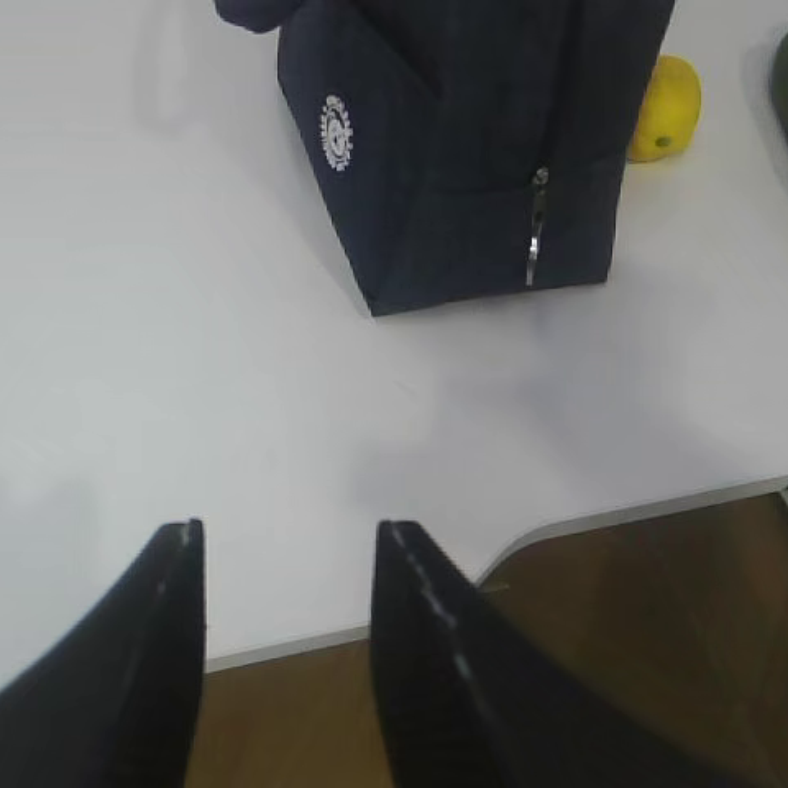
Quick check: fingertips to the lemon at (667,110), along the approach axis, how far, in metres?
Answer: 0.375 m
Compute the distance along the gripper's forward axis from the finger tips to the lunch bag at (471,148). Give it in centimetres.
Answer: 23.8 cm
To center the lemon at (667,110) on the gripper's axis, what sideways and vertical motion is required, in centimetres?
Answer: Right by 21.3 cm, then up by 4.6 cm
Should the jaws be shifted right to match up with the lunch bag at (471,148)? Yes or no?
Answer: Yes
